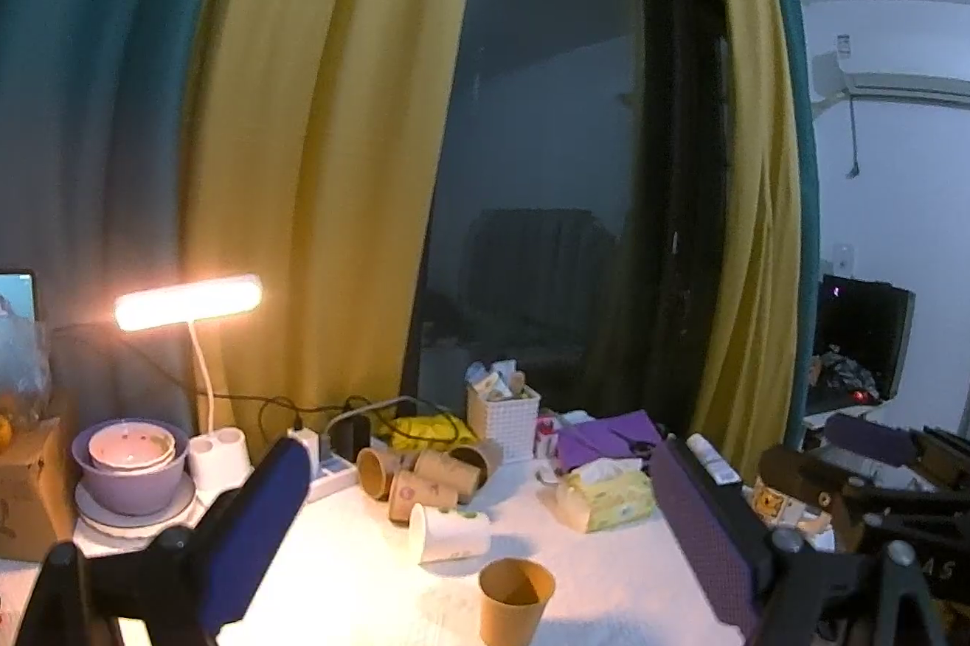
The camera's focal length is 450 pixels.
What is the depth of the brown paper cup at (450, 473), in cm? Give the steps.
Physical span ~ 9.3 cm
Opposite edges: (419, 454), (476, 489)
Apparent span = sqrt((476 - 419)**2 + (489 - 454)**2) = 67 px
Distance = focal length * physical span / apparent span = 450 * 9.3 / 67 = 62.5 cm
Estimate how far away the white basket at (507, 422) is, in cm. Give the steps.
Physical span ~ 11.3 cm
Opposite edges: (468, 423), (535, 423)
Apparent span = 535 - 468 = 67 px
Distance = focal length * physical span / apparent span = 450 * 11.3 / 67 = 75.9 cm
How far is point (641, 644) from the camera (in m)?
0.348
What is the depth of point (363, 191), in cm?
58.3
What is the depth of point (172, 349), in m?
0.485
